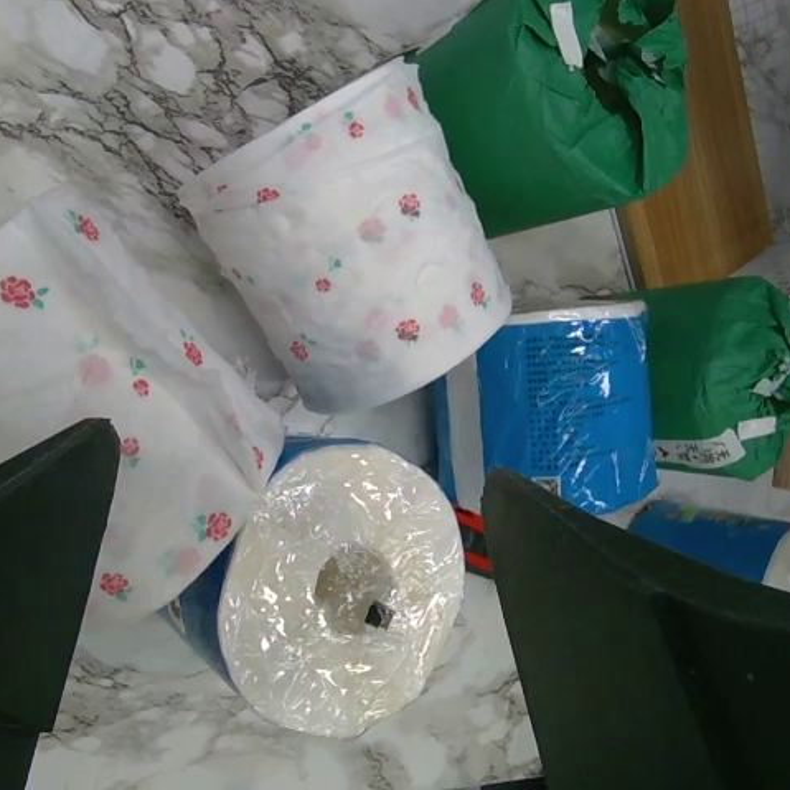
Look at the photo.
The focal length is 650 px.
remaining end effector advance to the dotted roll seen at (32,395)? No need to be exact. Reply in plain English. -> Depth-wise, along the approach, the dotted roll seen at (32,395) lies in front of the fingers by 3 cm.
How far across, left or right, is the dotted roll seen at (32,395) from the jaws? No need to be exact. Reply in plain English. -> The sideways correction needed to align the end effector with the dotted roll seen at (32,395) is 7 cm left.
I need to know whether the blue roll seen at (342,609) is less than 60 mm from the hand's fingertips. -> no
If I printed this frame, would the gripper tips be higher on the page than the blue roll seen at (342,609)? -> Yes.
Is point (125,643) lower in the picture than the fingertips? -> Yes.
